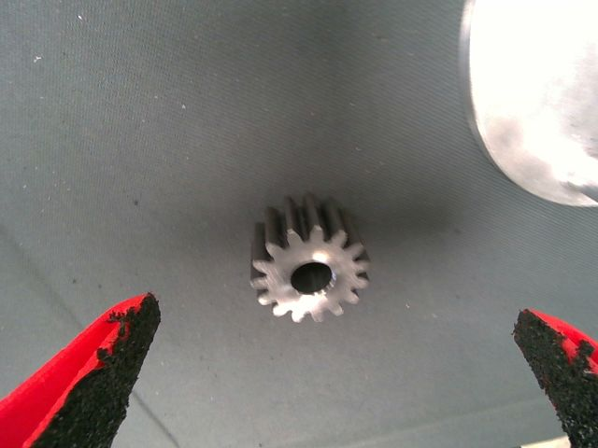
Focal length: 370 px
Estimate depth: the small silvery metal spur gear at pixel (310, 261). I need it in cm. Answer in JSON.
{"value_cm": 12.2}
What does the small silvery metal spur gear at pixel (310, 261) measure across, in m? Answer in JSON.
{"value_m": 0.039}
